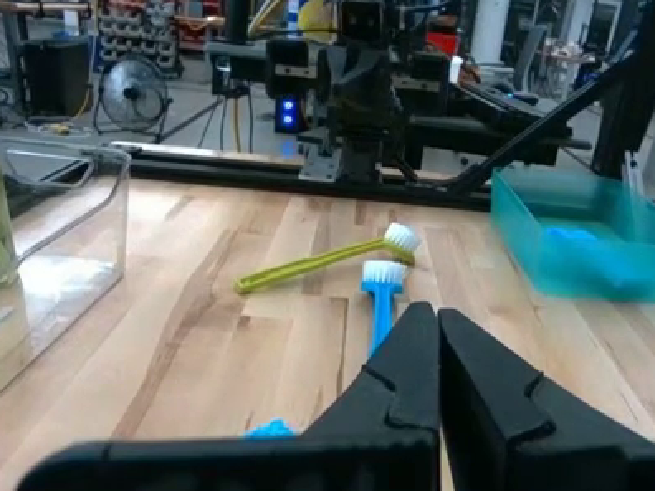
the point at (45,61) distance to camera (m)	3.3
the point at (596,339) ↔ the point at (176,113) distance (m)	3.2
the point at (78,25) z distance from camera (m)	3.7
3D distance between the point at (45,61) and the point at (78,25) (m)	0.5
the point at (144,23) z distance from camera (m)	3.7
farther item, the point at (186,212) vs the point at (596,339)	point at (186,212)
